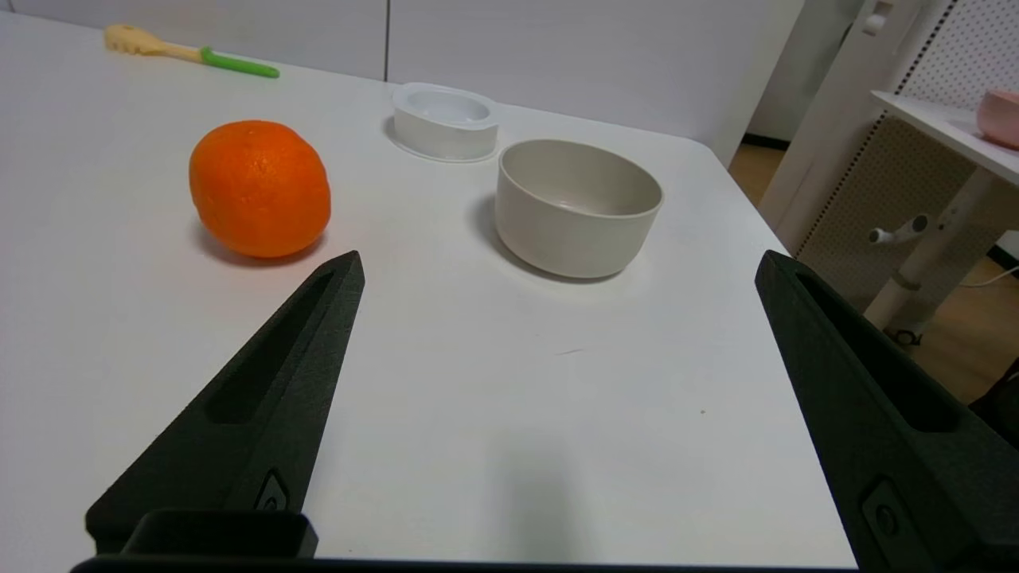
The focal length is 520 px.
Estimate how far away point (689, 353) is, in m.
0.310
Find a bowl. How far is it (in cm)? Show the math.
Pixel: (568, 231)
Endpoints: (497, 191), (649, 229)
Size in pixels = √((649 - 497)² + (229 - 191)²) = 157 px
Physical size ≈ 10.1 cm
Depth = focal length · physical size / size in pixels = 520 · 10.1 / 157 = 33.5 cm
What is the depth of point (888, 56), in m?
1.247
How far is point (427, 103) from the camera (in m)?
0.512
